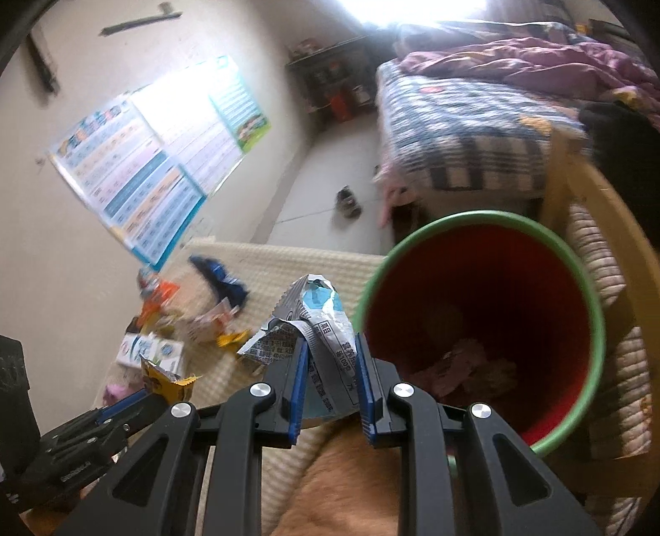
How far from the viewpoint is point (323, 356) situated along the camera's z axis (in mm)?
111

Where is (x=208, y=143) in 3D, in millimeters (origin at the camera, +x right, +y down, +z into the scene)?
(-541, -566, 974)

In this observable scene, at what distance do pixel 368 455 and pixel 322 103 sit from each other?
251.7 cm

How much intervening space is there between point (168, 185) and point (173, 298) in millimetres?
559

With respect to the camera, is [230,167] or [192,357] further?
[230,167]

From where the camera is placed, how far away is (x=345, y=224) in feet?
3.671

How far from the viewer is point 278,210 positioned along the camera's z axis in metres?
1.425

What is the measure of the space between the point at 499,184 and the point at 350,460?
408mm

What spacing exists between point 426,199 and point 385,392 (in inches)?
13.54

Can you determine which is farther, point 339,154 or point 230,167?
point 339,154

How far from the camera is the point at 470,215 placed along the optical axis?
0.790 ft

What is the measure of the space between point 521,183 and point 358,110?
219.4cm

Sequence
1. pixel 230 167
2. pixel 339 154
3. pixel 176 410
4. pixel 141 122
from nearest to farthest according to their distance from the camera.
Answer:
pixel 176 410
pixel 141 122
pixel 230 167
pixel 339 154

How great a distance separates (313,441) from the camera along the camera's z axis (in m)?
0.201

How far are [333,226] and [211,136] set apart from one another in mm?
717

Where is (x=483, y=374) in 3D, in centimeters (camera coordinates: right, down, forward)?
(22.2, 15.2, 30.4)

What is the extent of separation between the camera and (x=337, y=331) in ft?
0.370

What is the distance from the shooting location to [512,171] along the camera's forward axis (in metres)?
0.308

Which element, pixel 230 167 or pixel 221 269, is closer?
pixel 221 269

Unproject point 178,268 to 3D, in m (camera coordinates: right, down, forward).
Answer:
(-0.354, -0.002, 0.532)

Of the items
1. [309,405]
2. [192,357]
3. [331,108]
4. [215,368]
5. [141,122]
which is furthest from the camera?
[331,108]

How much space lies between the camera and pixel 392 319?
28.6 centimetres

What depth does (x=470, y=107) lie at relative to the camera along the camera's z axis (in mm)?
401
